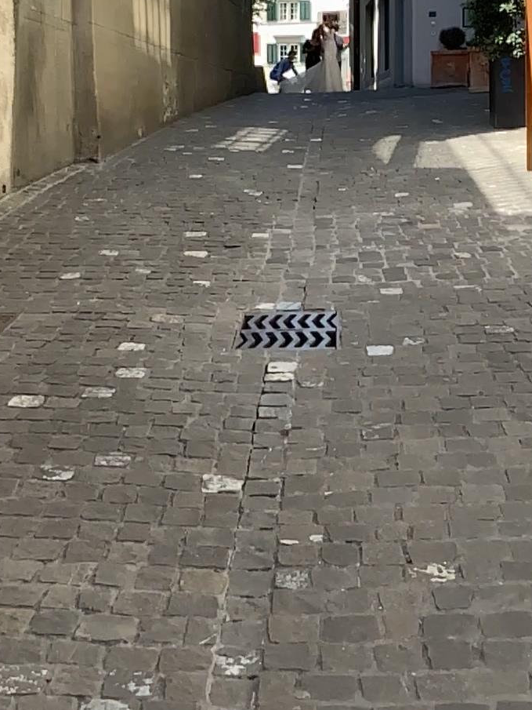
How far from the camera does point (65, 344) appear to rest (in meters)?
4.47

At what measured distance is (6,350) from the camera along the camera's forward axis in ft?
14.4

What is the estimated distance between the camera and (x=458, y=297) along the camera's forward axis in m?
4.94

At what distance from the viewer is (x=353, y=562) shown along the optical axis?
287 centimetres

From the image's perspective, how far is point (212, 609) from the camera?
8.81 ft

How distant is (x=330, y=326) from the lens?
4.64m

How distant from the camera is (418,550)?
9.54ft

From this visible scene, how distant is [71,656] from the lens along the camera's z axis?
8.18 feet

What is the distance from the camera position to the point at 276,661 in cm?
249
